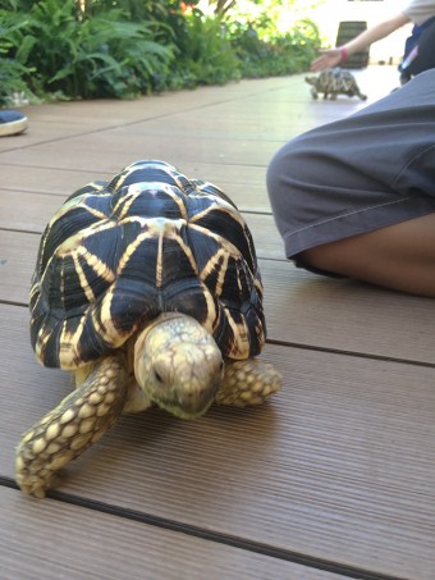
**Question:** depth from camera for the star tortoise shell @ column 143, row 268
Use cm. Tell me briefly.
**Answer:** Measured from the camera, the star tortoise shell @ column 143, row 268 is 70.0 cm away.

